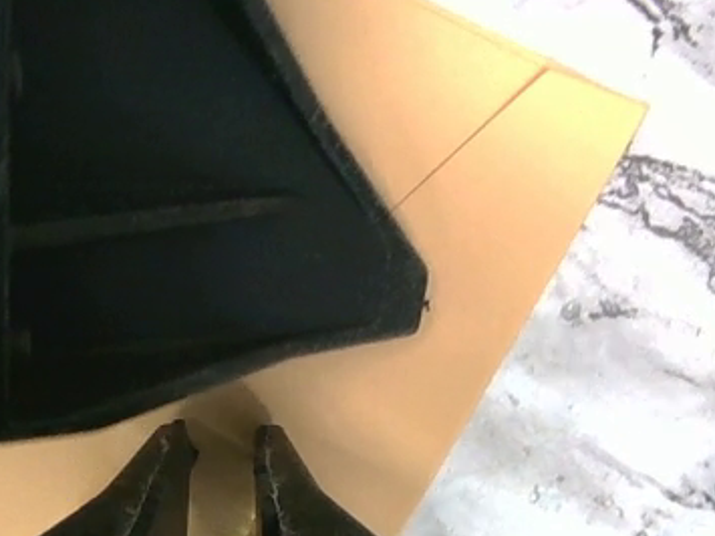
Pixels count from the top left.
Prompt: Give me the range from the camera to point (548, 129). A rough figure will do. Reply in plain English.
Response: Its depth is about 142 mm.

Prompt: From where this photo was taken, how far away is point (466, 95)? A rough figure will do. Reply in plain English.
Response: Roughly 141 mm from the viewpoint.

Prompt: Is point (641, 383) or point (109, 240) the nearer one? Reply in plain English.
Response: Looks like point (109, 240).

Prompt: Guess how far point (262, 53) is from the lens. A rough figure will do. Reply in plain English.
Response: Looks like 101 mm.

Prompt: How far away does point (556, 174) sit from the point where this was shot? A rough figure will do. Reply in plain English.
Response: Somewhere near 143 mm.

Prompt: I want to know how far point (23, 351) is from the camera. A rough figure will do. Reply in plain English.
Response: About 87 mm from the camera.

